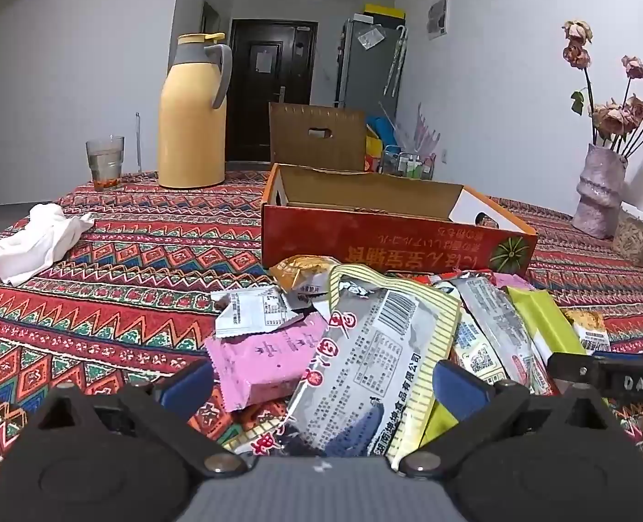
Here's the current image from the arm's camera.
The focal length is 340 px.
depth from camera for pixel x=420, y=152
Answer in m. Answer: Roughly 2.383 meters.
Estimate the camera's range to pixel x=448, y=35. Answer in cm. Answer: Roughly 180.5 centimeters.
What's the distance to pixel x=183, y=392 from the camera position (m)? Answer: Roughly 0.105 meters.
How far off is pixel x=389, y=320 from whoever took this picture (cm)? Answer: Roughly 19.9 centimeters.
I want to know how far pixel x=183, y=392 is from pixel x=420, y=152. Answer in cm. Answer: Roughly 255.2 centimeters.
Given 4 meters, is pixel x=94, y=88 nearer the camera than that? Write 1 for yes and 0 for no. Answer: 1
